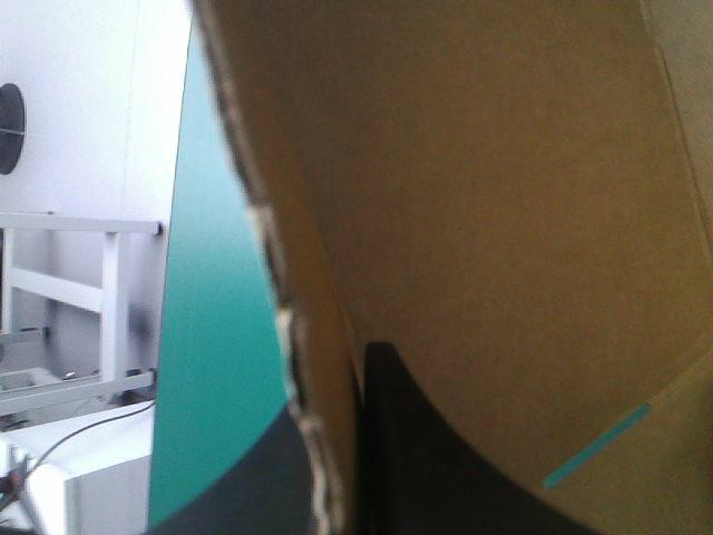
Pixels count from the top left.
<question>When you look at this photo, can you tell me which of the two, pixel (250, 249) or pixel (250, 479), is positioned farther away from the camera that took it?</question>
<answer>Pixel (250, 249).</answer>
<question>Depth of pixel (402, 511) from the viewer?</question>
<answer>6.2 cm.</answer>
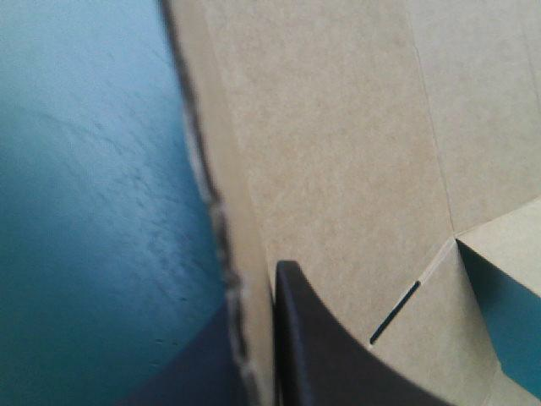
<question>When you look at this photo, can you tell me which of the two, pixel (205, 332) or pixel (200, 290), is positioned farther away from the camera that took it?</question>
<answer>Pixel (200, 290).</answer>
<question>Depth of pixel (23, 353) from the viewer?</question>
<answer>26.9 cm.</answer>
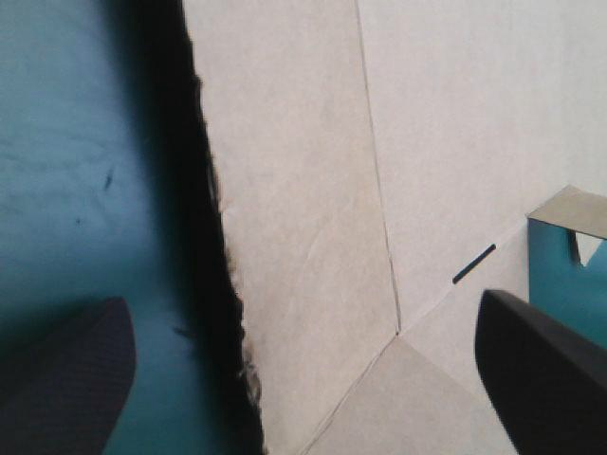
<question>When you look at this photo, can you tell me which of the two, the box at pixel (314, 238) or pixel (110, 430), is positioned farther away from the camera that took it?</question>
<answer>The box at pixel (314, 238).</answer>
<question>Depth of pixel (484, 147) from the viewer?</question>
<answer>29.5 cm.</answer>
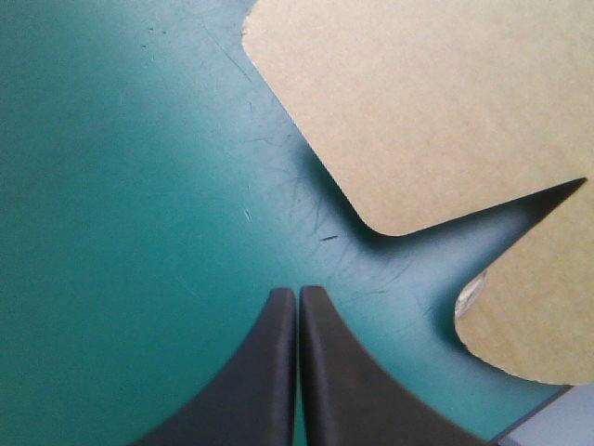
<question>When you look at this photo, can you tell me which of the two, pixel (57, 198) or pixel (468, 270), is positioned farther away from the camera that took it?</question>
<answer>Pixel (57, 198).</answer>
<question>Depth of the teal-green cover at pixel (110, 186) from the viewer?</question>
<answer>29.3 cm.</answer>
